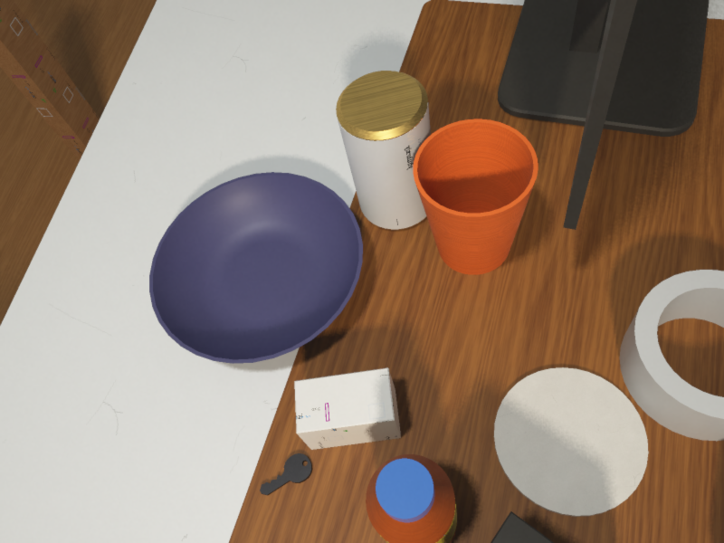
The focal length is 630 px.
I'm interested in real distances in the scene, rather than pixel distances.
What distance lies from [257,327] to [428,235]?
6.30 inches

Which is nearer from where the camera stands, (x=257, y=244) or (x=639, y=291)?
(x=639, y=291)

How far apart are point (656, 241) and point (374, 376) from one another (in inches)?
9.94

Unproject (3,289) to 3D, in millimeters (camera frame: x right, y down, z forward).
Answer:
(-856, 42, 1502)

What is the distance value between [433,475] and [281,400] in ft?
0.544

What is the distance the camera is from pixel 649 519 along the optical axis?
40.1 cm

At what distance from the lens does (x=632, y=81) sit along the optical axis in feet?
1.848

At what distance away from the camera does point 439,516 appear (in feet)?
1.109

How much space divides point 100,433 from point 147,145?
0.289 meters

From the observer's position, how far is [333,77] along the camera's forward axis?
63.7 cm

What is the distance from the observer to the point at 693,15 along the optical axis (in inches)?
23.27

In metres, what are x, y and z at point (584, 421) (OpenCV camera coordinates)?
(0.153, 0.103, 0.432)

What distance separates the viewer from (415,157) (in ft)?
1.448

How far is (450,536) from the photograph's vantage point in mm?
380

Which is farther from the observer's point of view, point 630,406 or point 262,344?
point 262,344

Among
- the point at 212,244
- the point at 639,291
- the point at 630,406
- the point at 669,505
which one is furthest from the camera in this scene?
the point at 212,244

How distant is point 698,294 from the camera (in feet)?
1.405
